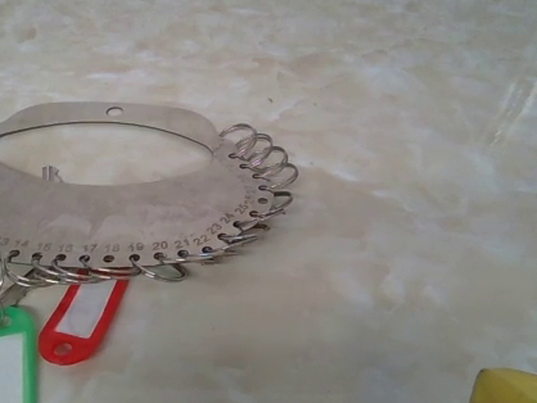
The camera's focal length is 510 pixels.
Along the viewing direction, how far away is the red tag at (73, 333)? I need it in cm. The camera is 19 cm from the red tag at (73, 333).
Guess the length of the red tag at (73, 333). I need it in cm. Looks like 4 cm.
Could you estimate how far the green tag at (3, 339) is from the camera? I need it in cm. Its depth is about 19 cm.
